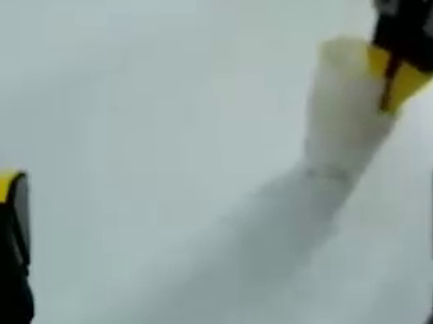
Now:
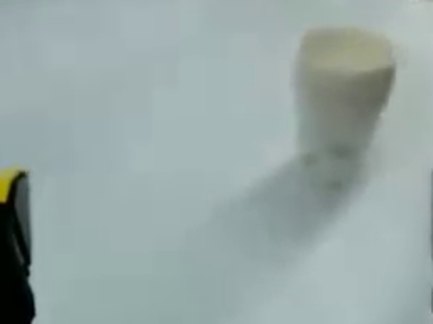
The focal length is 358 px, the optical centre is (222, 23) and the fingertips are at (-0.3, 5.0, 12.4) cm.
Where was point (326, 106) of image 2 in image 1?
[329, 116]
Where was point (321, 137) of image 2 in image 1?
[323, 149]
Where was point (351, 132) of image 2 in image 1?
[351, 149]
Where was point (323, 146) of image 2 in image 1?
[323, 158]
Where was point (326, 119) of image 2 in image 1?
[328, 130]
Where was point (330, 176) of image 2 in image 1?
[328, 188]
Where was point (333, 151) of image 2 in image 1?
[332, 165]
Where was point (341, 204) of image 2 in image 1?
[340, 220]
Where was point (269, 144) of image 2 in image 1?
[270, 149]
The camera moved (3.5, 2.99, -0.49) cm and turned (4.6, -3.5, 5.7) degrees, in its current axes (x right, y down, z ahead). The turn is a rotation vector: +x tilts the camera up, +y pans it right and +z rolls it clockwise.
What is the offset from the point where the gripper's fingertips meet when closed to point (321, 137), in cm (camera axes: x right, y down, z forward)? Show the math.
Same point in image 1: (323, 149)
Lens distortion: too large to triangulate
Estimated depth ≈ 24.2 cm
Right of the camera ≈ 7.1 cm
Down from the camera ≈ 8.3 cm
Offset = (right, down, depth) - fingertips = (7.1, 8.3, 24.2) - (-0.3, 5.0, 12.4) = (7.4, 3.3, 11.8) cm
Is that point where the fingertips would close? no
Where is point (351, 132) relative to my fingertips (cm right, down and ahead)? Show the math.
Same point in image 1: (351, 149)
Lens distortion: too large to triangulate
Estimated depth ≈ 22.3 cm
Right of the camera ≈ 8.7 cm
Down from the camera ≈ 7.4 cm
Offset = (right, down, depth) - fingertips = (8.7, 7.4, 22.3) - (-0.3, 5.0, 12.4) = (9.0, 2.4, 9.9) cm
Is that point where the fingertips would close? no
